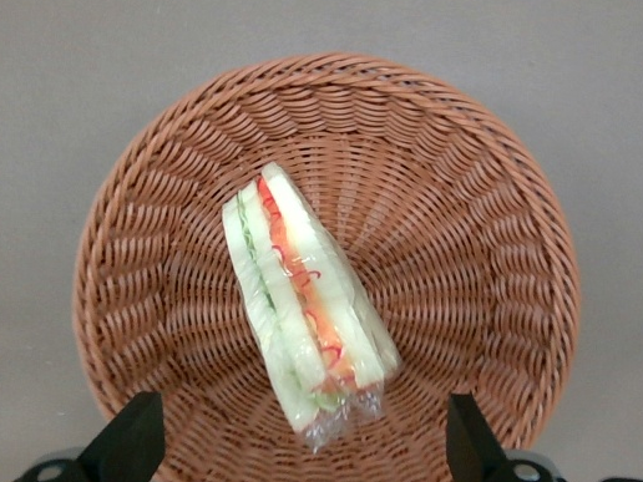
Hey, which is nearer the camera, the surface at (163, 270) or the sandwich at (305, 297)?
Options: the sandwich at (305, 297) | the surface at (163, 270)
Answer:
the sandwich at (305, 297)
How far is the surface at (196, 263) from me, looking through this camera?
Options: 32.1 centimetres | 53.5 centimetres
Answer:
32.1 centimetres
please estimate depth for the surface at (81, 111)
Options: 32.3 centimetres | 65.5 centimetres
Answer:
32.3 centimetres
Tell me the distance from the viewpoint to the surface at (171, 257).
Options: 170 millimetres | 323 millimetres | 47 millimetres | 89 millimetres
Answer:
323 millimetres
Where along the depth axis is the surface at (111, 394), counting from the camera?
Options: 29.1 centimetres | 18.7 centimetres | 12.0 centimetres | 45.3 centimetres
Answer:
29.1 centimetres
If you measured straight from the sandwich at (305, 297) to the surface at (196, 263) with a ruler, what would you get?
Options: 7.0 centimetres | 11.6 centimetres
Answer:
11.6 centimetres
